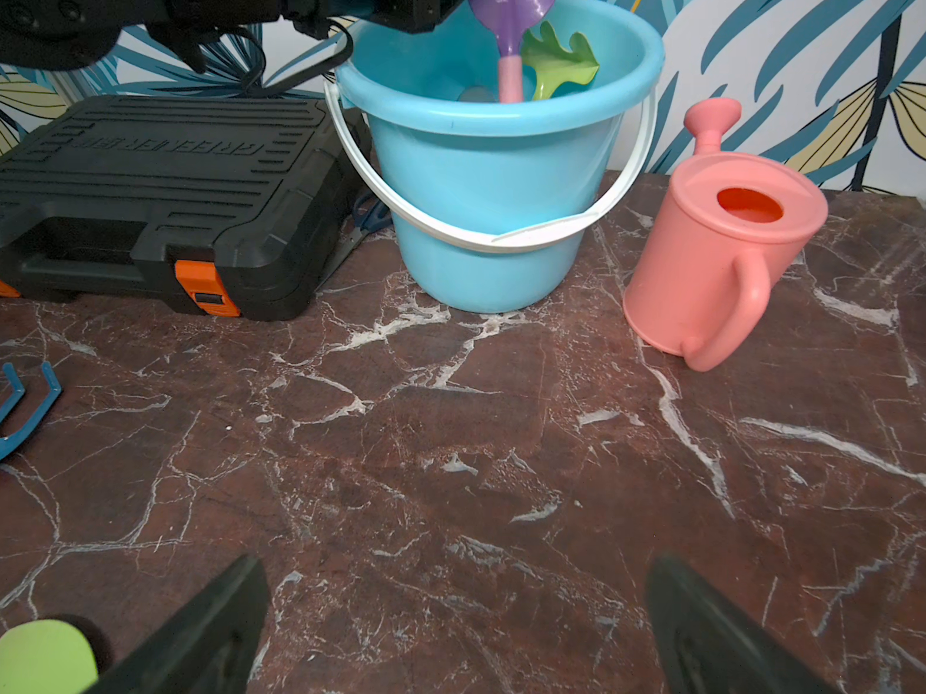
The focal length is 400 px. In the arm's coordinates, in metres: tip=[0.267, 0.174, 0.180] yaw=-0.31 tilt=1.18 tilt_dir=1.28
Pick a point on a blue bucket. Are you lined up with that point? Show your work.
Blue bucket: at (500, 118)
Going straight down, the gripper lands at: (467, 654)
Gap right in the image ≈ 0.023 m
Gap up in the image ≈ 0.194 m
Image right, in the arm's axes = (cos(yaw), sin(yaw)) = (cos(-0.31), sin(-0.31)) = (0.952, -0.305)
Image up, in the arm's axes = (-sin(yaw), cos(yaw)) = (0.305, 0.952)
Move = gap right · image right + gap up · image up = 0.023 · (0.952, -0.305) + 0.194 · (0.305, 0.952) = (0.081, 0.178) m
New position = tip + move = (0.267, 0.174) + (0.081, 0.178) = (0.348, 0.352) m
Length of the move = √(0.081² + 0.178²) = 0.196 m
Lined up (within 0.02 m)? 0.196 ≥ 0.02, so no
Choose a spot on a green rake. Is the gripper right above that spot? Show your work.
Green rake: at (563, 60)
Going straight down, the gripper lands at: (467, 654)
Gap right in the image ≈ 0.086 m
Gap up in the image ≈ 0.352 m
Image right, in the arm's axes = (cos(yaw), sin(yaw)) = (cos(-0.31), sin(-0.31)) = (0.952, -0.305)
Image up, in the arm's axes = (-sin(yaw), cos(yaw)) = (0.305, 0.952)
Move = gap right · image right + gap up · image up = 0.086 · (0.952, -0.305) + 0.352 · (0.305, 0.952) = (0.189, 0.309) m
New position = tip + move = (0.267, 0.174) + (0.189, 0.309) = (0.456, 0.483) m
Length of the move = √(0.189² + 0.309²) = 0.362 m
Lined up (within 0.02 m)? 0.362 ≥ 0.02, so no
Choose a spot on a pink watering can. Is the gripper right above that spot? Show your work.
Pink watering can: at (717, 245)
Going straight down, the gripper lands at: (467, 654)
Gap right in the image ≈ 0.168 m
Gap up in the image ≈ 0.193 m
Image right, in the arm's axes = (cos(yaw), sin(yaw)) = (cos(-0.31), sin(-0.31)) = (0.952, -0.305)
Image up, in the arm's axes = (-sin(yaw), cos(yaw)) = (0.305, 0.952)
Move = gap right · image right + gap up · image up = 0.168 · (0.952, -0.305) + 0.193 · (0.305, 0.952) = (0.219, 0.132) m
New position = tip + move = (0.267, 0.174) + (0.219, 0.132) = (0.486, 0.306) m
Length of the move = √(0.219² + 0.132²) = 0.256 m
Lined up (within 0.02 m)? 0.256 ≥ 0.02, so no
